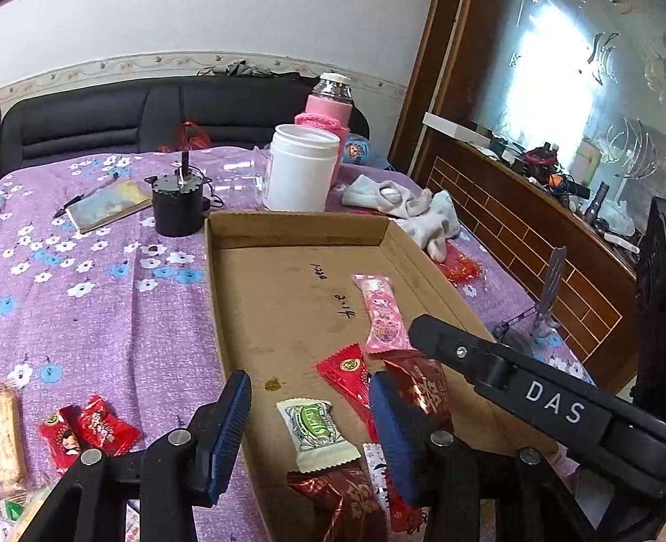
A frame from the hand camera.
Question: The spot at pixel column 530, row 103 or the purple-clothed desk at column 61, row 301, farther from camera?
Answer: The spot at pixel column 530, row 103

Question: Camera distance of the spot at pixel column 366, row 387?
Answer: 188 mm

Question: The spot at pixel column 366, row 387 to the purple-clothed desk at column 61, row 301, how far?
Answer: 259 mm

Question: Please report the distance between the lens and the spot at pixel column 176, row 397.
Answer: 166 mm

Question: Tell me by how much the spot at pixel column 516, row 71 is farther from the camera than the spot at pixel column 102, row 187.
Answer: 635 mm

